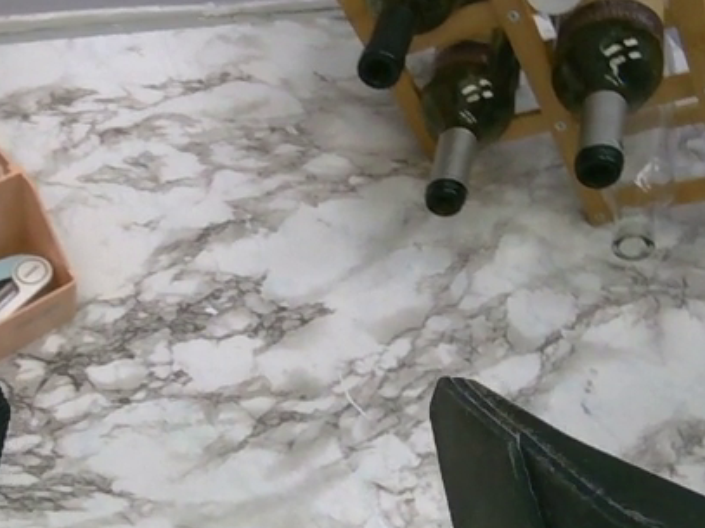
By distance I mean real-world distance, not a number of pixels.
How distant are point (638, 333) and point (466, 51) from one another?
0.27 metres

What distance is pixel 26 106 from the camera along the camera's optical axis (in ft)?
1.94

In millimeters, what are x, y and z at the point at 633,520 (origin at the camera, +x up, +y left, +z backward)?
(-27, -29, -82)

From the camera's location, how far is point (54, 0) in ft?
2.16

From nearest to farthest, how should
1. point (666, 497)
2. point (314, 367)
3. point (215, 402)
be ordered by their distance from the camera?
1. point (666, 497)
2. point (215, 402)
3. point (314, 367)

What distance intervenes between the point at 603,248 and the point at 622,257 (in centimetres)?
1.7

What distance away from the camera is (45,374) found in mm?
464

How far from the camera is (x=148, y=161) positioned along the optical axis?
0.59m

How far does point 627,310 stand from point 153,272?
15.29 inches

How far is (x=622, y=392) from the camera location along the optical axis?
23.50 inches

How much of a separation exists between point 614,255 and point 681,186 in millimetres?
76

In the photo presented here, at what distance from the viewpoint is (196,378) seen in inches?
19.47

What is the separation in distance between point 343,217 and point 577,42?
0.692 ft

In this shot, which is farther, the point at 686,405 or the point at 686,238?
the point at 686,238

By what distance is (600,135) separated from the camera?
0.50 metres

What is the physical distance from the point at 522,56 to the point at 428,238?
0.508 feet

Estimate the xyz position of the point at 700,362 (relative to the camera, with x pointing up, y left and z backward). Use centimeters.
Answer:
(-8.0, -27.6, -63.8)

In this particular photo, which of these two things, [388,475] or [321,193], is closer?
[388,475]

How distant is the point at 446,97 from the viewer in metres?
0.60

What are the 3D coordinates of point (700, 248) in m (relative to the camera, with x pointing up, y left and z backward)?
(0.013, -0.310, -0.722)

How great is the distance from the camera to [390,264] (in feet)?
1.98

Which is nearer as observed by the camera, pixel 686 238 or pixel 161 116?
pixel 161 116

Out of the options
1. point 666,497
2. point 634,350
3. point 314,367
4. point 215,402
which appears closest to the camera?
point 666,497
